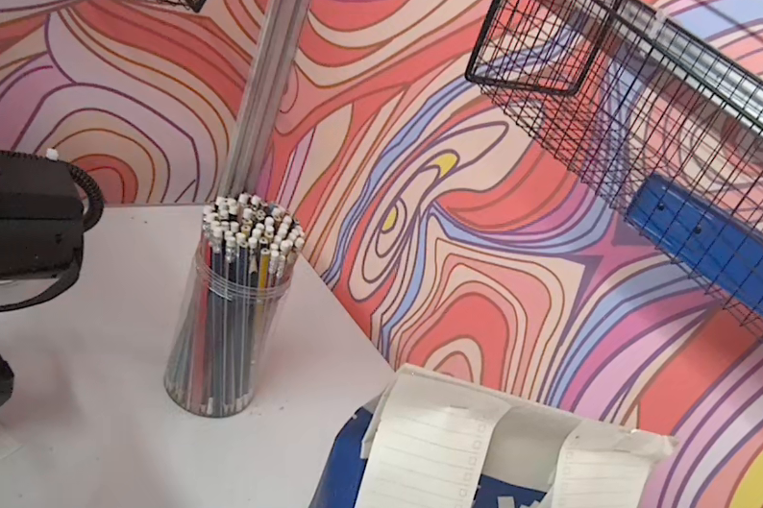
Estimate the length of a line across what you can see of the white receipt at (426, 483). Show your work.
True size ≈ 6.9 cm
Edge pixels: (367, 463), (473, 499)
Size in the image = √((473 - 367)² + (499 - 463)²) = 112 px
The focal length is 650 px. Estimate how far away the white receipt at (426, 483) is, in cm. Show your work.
Depth = focal length · true size / size in the image = 650 · 6.9 / 112 = 40.0 cm
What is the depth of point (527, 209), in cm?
67.5
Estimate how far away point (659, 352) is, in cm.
60.2
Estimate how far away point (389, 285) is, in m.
0.808
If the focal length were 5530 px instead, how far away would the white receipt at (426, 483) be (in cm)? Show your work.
Depth = focal length · true size / size in the image = 5530 · 6.9 / 112 = 340.7 cm
